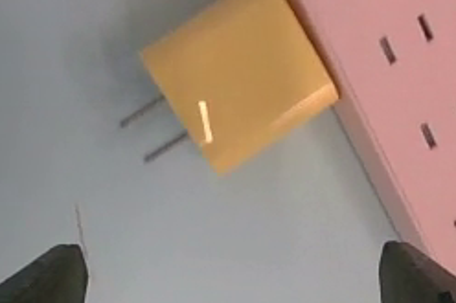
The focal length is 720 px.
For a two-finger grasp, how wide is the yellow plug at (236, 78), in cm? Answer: About 4.1cm
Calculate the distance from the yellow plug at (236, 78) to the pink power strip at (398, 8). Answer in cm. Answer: About 4.9cm
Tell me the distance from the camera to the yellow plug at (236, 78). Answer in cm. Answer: About 19.7cm
